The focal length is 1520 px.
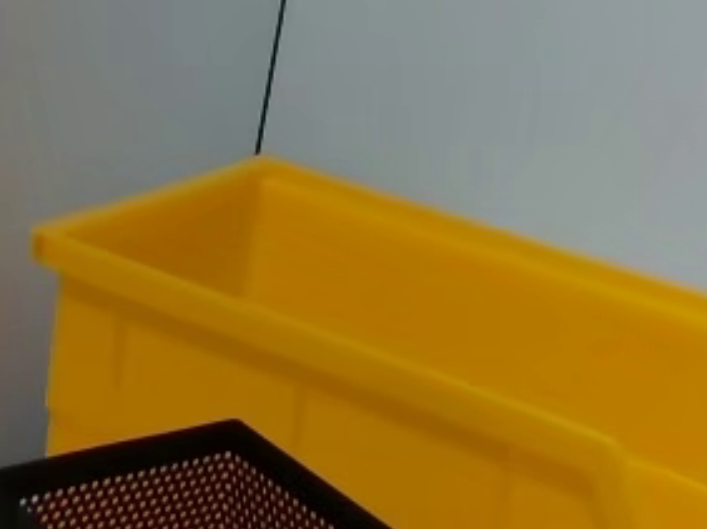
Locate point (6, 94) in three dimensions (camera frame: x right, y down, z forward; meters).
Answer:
(-0.126, -0.062, 0.547)

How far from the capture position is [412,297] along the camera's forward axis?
21.27 inches

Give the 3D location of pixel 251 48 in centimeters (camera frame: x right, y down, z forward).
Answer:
(-5.3, -11.2, 78.7)

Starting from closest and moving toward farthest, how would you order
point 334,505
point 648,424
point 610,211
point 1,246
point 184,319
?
1. point 334,505
2. point 184,319
3. point 648,424
4. point 1,246
5. point 610,211

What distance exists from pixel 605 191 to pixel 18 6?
352 mm

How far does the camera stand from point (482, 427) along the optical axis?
394 mm

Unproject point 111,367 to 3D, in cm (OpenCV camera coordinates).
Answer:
(-7.2, 3.1, 45.1)

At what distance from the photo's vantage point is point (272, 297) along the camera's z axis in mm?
564

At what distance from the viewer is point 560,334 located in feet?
1.71

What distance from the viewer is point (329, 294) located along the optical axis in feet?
1.82

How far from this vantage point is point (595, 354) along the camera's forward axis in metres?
0.52

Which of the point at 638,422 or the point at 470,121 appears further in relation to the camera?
the point at 470,121

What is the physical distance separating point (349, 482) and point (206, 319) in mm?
60

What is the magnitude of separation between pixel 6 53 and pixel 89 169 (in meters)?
0.10

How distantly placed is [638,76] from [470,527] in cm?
40.5

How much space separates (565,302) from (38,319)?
0.22 m

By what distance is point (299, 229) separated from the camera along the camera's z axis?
1.822ft

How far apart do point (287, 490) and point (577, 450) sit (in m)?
0.07

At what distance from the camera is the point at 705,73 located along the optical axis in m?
0.75

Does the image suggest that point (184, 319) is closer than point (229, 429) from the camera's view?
No

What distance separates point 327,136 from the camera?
82.9cm

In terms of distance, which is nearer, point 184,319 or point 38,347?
point 184,319

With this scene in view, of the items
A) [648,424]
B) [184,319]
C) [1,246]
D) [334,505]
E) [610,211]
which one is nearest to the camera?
[334,505]
